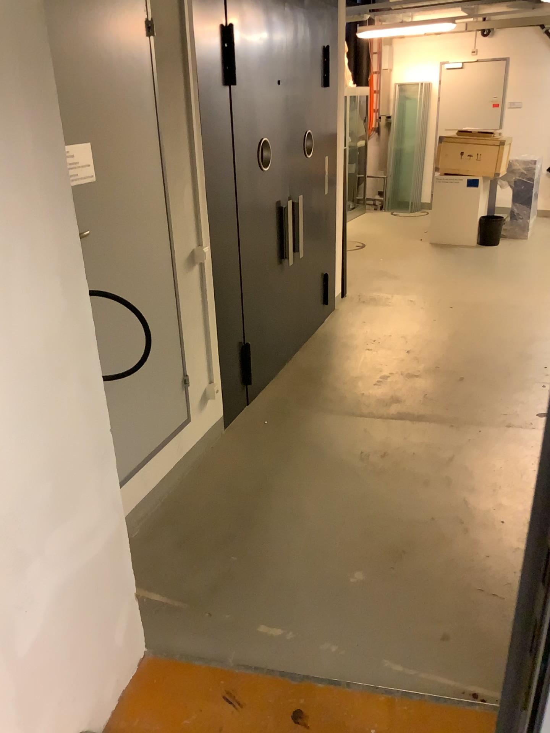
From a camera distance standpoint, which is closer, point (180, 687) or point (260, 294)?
point (180, 687)

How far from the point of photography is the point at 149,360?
2764 mm

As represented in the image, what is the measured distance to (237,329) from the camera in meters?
3.76

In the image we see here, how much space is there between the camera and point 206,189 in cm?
312

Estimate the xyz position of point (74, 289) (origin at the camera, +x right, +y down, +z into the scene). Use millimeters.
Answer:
(-498, -173, 1522)

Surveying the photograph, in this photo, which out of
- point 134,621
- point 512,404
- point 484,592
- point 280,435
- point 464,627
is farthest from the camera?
point 512,404

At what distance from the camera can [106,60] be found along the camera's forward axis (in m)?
2.26

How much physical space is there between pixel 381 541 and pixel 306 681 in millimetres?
907

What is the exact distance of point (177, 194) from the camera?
115 inches

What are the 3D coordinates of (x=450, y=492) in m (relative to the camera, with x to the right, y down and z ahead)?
(0.88, 0.67, 3.06)

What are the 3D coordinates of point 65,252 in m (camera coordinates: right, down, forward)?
(-0.50, -0.26, 1.47)

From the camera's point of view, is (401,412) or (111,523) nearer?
(111,523)

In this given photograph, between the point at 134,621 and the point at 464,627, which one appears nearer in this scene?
the point at 134,621

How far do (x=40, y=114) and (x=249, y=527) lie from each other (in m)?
2.09

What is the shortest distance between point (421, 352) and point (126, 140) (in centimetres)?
300

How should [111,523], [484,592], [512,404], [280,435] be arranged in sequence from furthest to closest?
[512,404]
[280,435]
[484,592]
[111,523]

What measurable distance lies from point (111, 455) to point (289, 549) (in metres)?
1.22

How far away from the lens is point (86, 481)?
5.28 ft

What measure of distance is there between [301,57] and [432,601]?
3.79 metres

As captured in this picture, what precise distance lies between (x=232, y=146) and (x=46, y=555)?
2.61 meters

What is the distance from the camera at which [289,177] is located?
14.5 ft

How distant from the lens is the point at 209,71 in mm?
3049

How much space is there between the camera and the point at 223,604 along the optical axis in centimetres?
241
